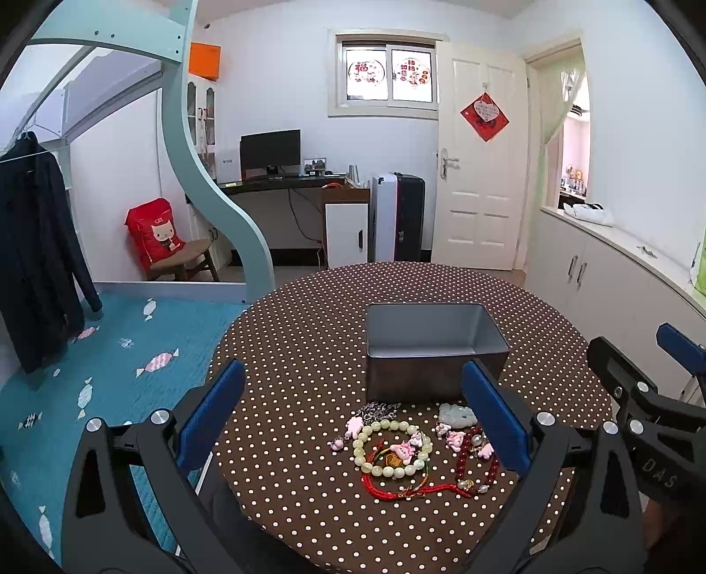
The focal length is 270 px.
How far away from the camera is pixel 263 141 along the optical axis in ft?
6.236

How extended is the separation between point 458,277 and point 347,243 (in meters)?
1.262

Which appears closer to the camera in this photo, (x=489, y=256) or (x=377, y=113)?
(x=377, y=113)

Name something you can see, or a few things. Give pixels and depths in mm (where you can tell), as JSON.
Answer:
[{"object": "jade pendant", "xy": [457, 415], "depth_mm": 234}, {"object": "empty grey metal box", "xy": [429, 349]}, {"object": "red cord bracelet", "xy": [396, 488]}, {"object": "pale green bead bracelet", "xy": [391, 447]}, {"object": "teal mat", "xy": [110, 375]}, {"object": "dark red bead bracelet", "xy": [478, 463]}]

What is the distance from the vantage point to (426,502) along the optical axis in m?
0.161

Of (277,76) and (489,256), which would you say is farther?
(489,256)

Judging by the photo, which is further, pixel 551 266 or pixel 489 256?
pixel 489 256

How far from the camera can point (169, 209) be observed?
1598 millimetres

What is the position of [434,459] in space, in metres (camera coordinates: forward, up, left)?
(0.199, -0.157, -0.073)

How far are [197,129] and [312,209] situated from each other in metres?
1.236

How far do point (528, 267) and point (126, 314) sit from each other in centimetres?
200.8

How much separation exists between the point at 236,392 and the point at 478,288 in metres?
0.486

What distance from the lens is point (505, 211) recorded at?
204.4 centimetres

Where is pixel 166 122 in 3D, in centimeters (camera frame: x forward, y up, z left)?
(62.8, 54.9, 63.3)

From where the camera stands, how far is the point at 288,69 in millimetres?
1687

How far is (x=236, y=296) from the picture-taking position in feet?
3.052

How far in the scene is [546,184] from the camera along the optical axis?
1869mm

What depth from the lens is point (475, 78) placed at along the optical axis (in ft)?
5.098
